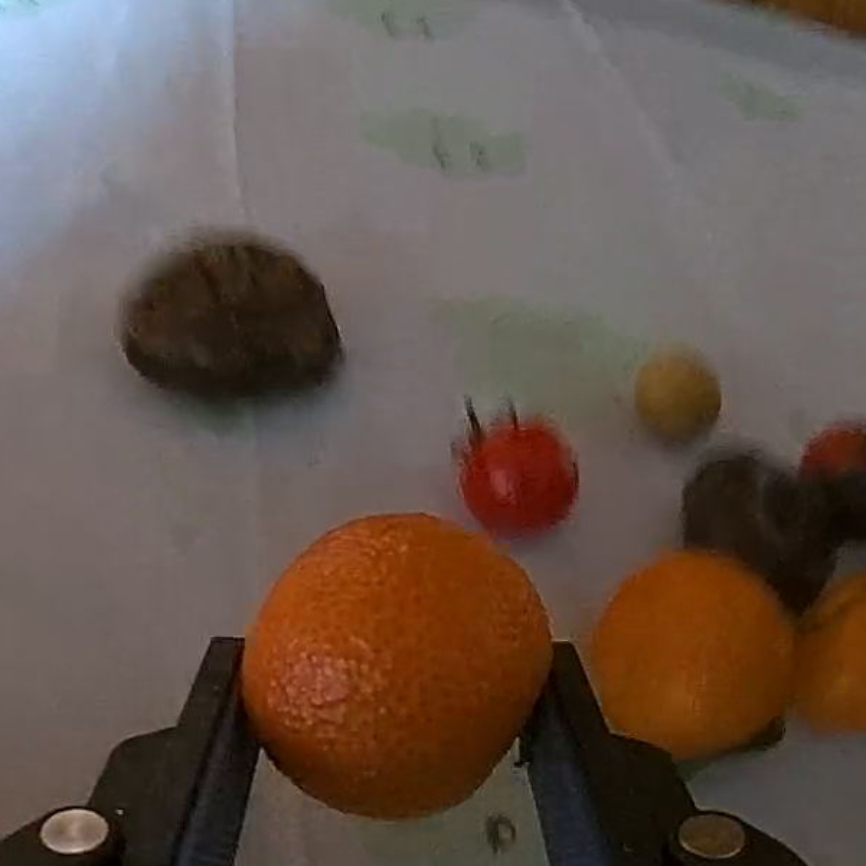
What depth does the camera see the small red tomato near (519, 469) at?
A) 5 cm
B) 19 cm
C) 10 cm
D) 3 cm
B) 19 cm
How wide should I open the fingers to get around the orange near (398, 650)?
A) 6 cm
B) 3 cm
B) 3 cm
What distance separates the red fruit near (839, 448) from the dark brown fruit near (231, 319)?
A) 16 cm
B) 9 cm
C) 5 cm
A) 16 cm
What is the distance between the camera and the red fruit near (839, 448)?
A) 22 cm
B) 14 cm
A) 22 cm
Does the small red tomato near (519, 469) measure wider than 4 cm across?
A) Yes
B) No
B) No
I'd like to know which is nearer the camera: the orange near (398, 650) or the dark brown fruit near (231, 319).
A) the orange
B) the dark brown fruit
A) the orange
